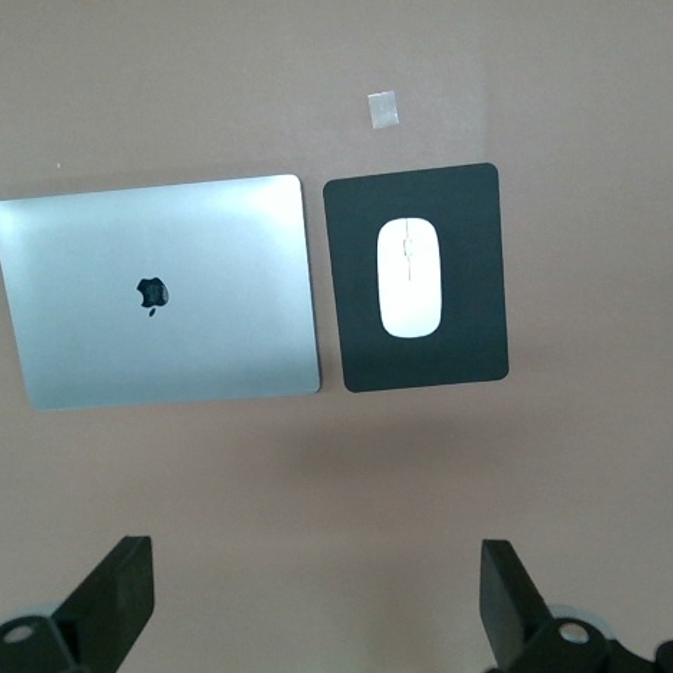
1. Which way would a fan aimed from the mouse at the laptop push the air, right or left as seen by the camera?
left
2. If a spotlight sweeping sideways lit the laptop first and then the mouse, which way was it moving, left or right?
right
